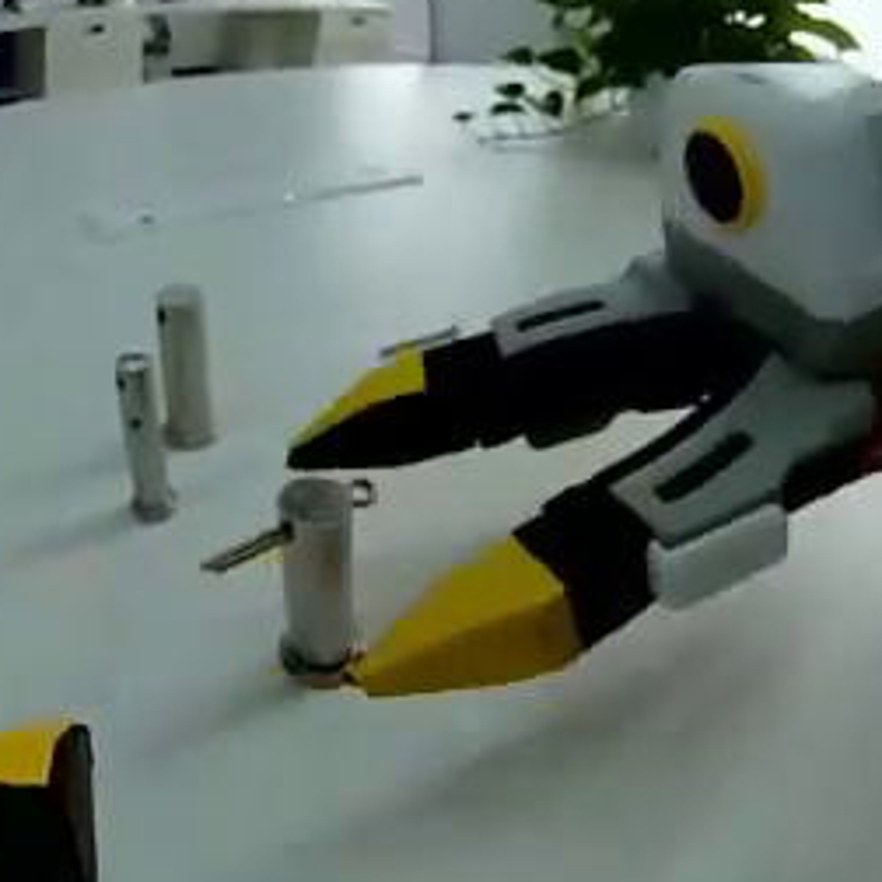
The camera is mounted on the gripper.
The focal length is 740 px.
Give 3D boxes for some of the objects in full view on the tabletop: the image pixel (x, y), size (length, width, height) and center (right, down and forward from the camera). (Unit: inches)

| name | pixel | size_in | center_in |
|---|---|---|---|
| silver metal cylinder | [320, 645] | [0.9, 0.8, 2.5] | [-1.4, 1.7, 8.0] |

